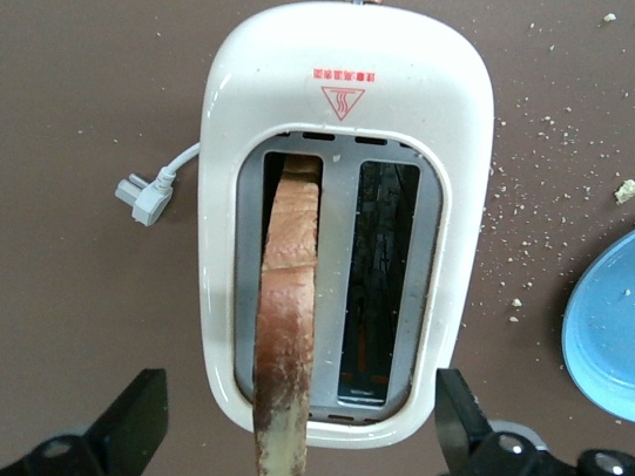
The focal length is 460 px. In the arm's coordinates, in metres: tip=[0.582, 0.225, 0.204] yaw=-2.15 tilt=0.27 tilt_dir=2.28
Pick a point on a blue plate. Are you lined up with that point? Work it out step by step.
Blue plate: at (634, 315)
Spot straight below the gripper: (302, 378)
Error right in the image ≈ 0.246 m
Error up in the image ≈ -0.103 m, after correcting for the viewing angle (in raw pixels, the point is above the landing spot)
Image right, in the arm's axes = (cos(yaw), sin(yaw)) = (cos(-2.15), sin(-2.15)) = (-0.547, -0.837)
Image up, in the arm's axes = (-sin(yaw), cos(yaw)) = (0.837, -0.547)
Move = error right * image right + error up * image up = 0.246 * (-0.547, -0.837) + (-0.103) * (0.837, -0.547) = (-0.221, -0.150) m
Goal = tip + move = (0.582, 0.225) + (-0.221, -0.150) = (0.361, 0.075) m
Length of the move = sqrt((-0.221)^2 + (-0.150)^2) = 0.267 m
Lined up (within 0.02 m)? 0.267 >= 0.02, so no
